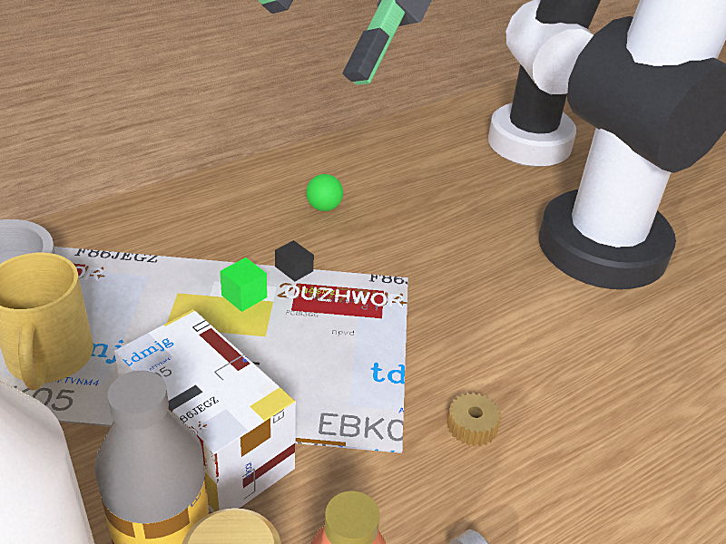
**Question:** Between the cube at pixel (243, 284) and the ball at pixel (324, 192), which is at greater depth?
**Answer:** That's the ball.

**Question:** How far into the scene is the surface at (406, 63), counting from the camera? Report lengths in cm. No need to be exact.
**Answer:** I'd say 299cm.

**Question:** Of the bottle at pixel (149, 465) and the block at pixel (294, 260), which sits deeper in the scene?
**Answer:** That's the block.

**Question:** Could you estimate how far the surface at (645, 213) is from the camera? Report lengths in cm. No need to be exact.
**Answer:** Around 78cm.

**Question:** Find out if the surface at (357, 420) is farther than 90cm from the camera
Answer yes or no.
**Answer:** no

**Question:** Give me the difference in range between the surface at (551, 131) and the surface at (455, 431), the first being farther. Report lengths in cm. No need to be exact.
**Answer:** By about 32cm.

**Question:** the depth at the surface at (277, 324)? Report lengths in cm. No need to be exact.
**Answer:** That's 74cm.

